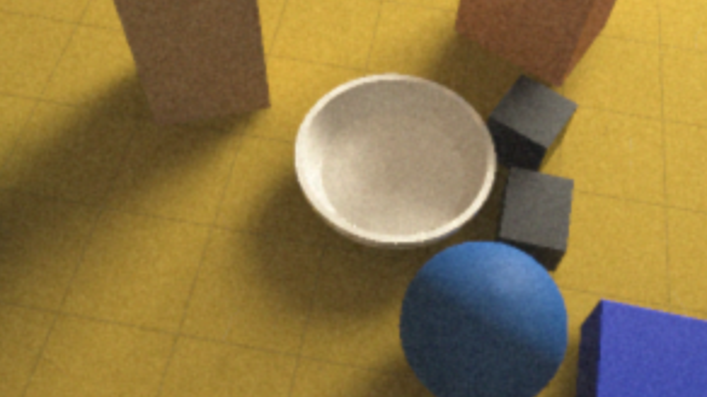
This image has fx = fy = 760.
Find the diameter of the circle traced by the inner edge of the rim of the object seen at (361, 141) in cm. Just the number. 9
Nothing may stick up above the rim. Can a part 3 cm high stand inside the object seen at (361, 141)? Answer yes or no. no
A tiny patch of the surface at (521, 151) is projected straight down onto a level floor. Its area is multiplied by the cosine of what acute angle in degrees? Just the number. 89
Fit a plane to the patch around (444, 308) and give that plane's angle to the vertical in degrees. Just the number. 54
